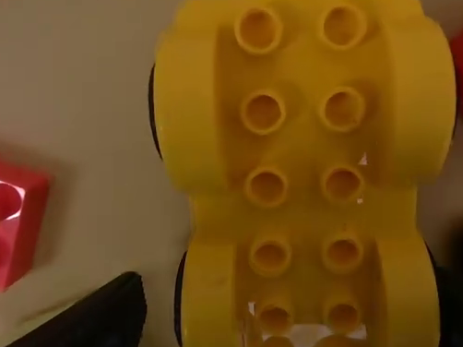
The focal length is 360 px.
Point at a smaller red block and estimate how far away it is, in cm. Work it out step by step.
Location: (7, 221)
Opposite edges: (14, 163), (14, 281)
Apparent span = 281 - 163 = 118 px
True span ≈ 3.4 cm
Depth = focal length * true span / apparent span = 360 * 3.4 / 118 = 10.4 cm
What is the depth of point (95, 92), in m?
0.101
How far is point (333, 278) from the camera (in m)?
0.079
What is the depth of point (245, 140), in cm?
7.2
